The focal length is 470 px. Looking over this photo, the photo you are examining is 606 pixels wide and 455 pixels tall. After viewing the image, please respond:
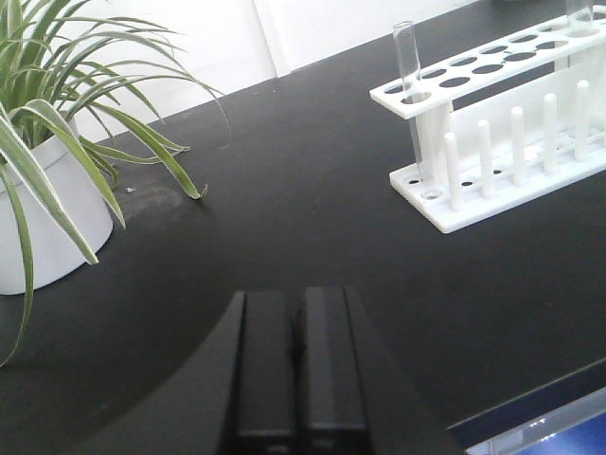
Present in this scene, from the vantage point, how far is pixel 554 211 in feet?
1.16

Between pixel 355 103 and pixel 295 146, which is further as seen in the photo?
pixel 355 103

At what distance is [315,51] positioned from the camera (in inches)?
35.04

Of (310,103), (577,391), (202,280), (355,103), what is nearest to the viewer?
(577,391)

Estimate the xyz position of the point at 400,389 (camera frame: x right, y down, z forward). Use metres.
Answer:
(0.018, 0.031, 0.080)

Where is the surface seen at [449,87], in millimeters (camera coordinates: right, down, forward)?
(117, -91, 358)

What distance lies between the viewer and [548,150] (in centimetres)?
37.6

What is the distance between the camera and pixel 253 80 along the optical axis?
0.88 metres

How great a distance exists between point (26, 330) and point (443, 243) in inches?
14.60

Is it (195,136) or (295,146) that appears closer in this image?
(295,146)

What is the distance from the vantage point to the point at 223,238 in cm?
45.6

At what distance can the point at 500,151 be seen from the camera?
0.41 metres

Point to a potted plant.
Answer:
[57,189]

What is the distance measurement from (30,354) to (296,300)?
0.23 meters

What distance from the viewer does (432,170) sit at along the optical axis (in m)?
0.40

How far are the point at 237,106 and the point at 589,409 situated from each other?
66.6cm

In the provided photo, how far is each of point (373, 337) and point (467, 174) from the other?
0.35m

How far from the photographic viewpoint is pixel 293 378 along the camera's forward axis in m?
0.09
